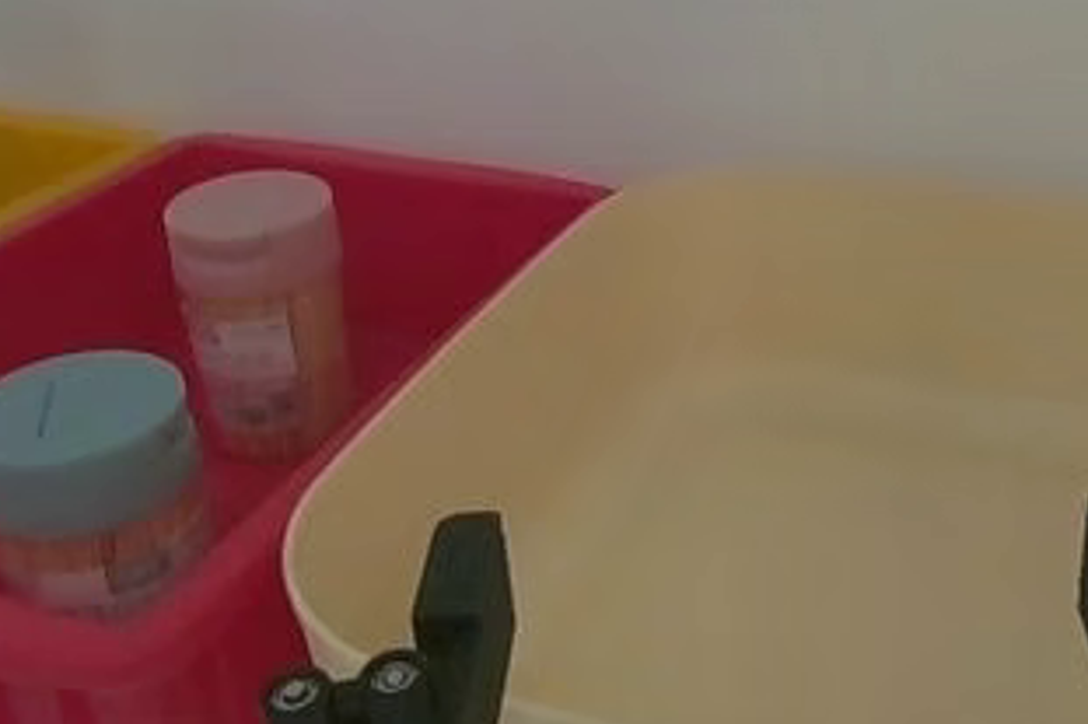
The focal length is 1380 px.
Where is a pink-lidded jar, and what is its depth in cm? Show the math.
Pixel: (257, 250)
Edge pixels: (189, 328), (341, 302)
Span in pixels = sqrt((341 - 189)**2 + (328 - 302)**2) = 154 px
Actual span ~ 4.5 cm
Distance from the camera = focal length * actual span / span in pixels = 1380 * 4.5 / 154 = 40.3 cm
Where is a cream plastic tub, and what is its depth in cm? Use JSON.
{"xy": [792, 424], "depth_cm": 46.4}
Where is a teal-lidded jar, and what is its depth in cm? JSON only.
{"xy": [78, 449], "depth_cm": 30.3}
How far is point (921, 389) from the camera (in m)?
0.472
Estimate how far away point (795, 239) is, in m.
0.466
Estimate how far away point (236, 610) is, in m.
0.281
